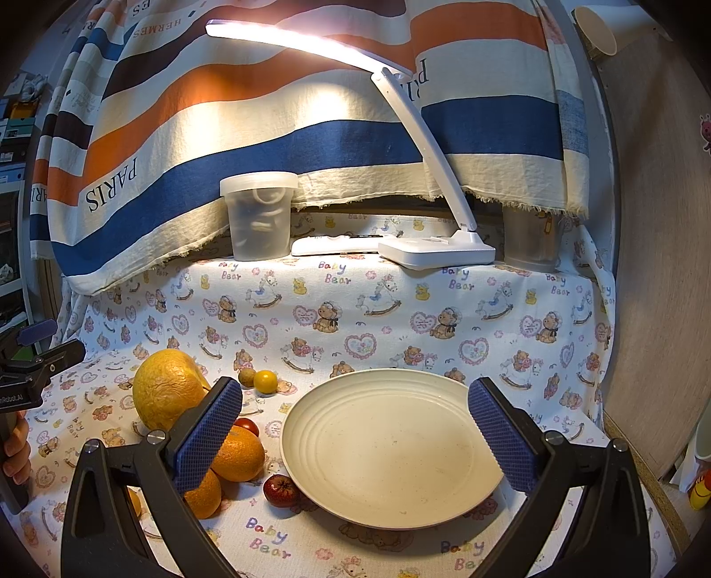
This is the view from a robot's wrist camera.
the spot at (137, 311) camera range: 35cm.
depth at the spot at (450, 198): 29cm.
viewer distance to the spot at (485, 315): 28cm.
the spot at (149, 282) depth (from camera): 33cm.
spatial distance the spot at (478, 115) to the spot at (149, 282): 48cm.
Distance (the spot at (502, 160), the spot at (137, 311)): 55cm.
